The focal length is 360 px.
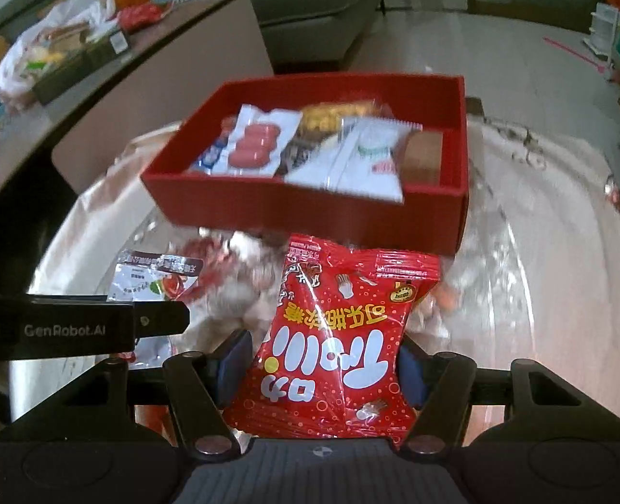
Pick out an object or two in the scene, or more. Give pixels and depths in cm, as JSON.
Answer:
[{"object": "table", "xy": [540, 315], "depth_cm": 21.8}, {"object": "box", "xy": [323, 214], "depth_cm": 27.0}]

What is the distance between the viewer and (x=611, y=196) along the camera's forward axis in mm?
259

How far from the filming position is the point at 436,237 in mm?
251

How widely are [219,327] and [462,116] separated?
260mm

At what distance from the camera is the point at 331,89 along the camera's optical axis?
0.369 m

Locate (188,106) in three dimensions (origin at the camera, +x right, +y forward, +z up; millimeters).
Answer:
(-219, 581, 260)

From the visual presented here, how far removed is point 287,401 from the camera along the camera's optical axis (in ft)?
0.400

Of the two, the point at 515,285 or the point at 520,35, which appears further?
the point at 520,35

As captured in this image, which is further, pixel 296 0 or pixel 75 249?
pixel 296 0

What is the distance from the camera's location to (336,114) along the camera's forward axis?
1.039 ft

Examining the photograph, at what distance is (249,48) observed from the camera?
0.709m

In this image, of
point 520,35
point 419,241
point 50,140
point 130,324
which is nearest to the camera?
point 130,324

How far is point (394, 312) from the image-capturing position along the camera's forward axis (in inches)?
5.14

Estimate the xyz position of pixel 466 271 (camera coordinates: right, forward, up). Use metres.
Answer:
(0.118, 0.255, -0.015)

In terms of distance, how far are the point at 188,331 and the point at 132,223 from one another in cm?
17.4

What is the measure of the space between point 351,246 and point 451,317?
0.099 meters

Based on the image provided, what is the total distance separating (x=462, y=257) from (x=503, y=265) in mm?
34

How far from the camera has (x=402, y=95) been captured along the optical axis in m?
0.349
